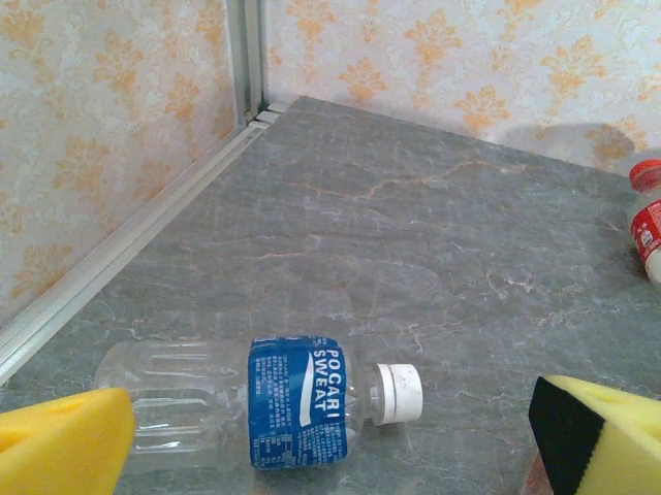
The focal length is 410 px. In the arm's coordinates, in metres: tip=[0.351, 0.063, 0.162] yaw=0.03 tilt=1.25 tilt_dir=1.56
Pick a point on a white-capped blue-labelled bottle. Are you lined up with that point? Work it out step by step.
White-capped blue-labelled bottle: pixel (274, 402)
Spot straight below the gripper: below the image
Gap right in the image: about -0.018 m
Gap up in the image: about 0.041 m
Image right, in the arm's axes = (cos(yaw), sin(yaw)) = (cos(0.03), sin(0.03)) = (1.000, 0.030)
Image up, in the arm's axes = (-sin(yaw), cos(yaw)) = (-0.030, 1.000)
Move = gap right * image right + gap up * image up = -0.018 * (1.000, 0.030) + 0.041 * (-0.030, 1.000) = (-0.019, 0.040) m
New position = tip + move = (0.351, 0.063) + (-0.019, 0.040) = (0.332, 0.103) m
Length of the move = sqrt((-0.019)^2 + 0.040^2) = 0.044 m
Lined up (within 0.02 m)? 0.044 >= 0.02, so no
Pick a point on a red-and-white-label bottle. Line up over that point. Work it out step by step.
Red-and-white-label bottle: pixel (646, 174)
Spot straight below the gripper: below the image
Gap right in the image: about 0.310 m
Gap up in the image: about 0.278 m
Image right, in the arm's axes = (cos(yaw), sin(yaw)) = (cos(0.03), sin(0.03)) = (1.000, 0.030)
Image up, in the arm's axes = (-sin(yaw), cos(yaw)) = (-0.030, 1.000)
Move = gap right * image right + gap up * image up = 0.310 * (1.000, 0.030) + 0.278 * (-0.030, 1.000) = (0.302, 0.287) m
New position = tip + move = (0.351, 0.063) + (0.302, 0.287) = (0.653, 0.350) m
Length of the move = sqrt(0.302^2 + 0.287^2) = 0.417 m
Lined up already (within 0.02 m)? 0.417 >= 0.02, so no
